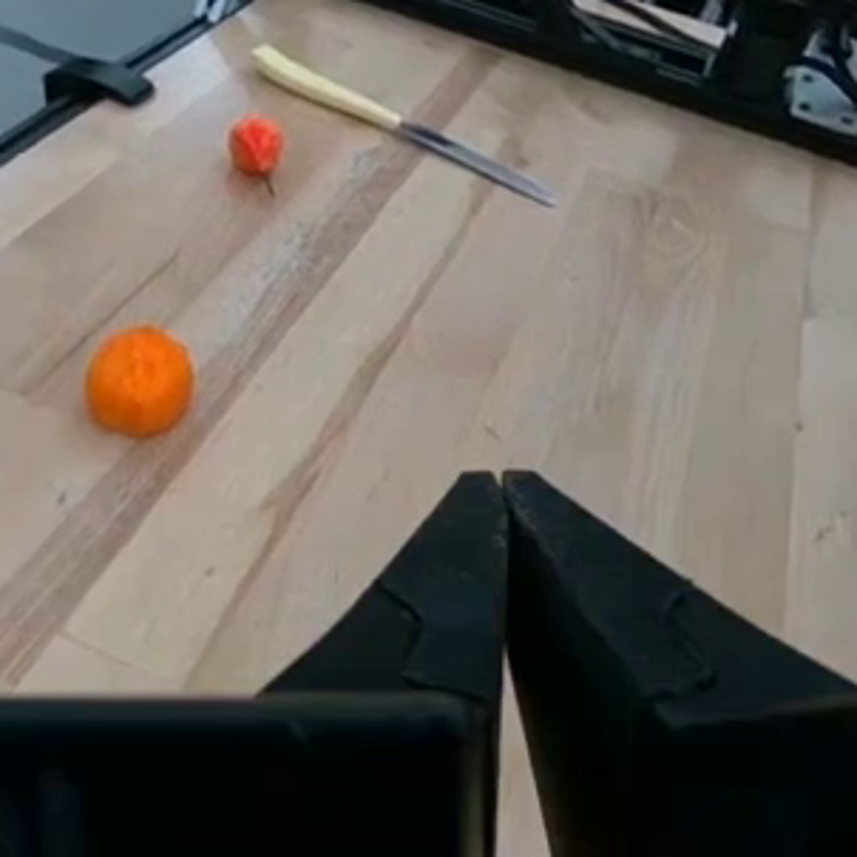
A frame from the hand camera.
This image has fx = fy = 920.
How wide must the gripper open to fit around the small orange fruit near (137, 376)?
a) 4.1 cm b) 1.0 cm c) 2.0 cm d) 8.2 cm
a
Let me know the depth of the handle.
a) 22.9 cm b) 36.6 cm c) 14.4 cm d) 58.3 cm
d
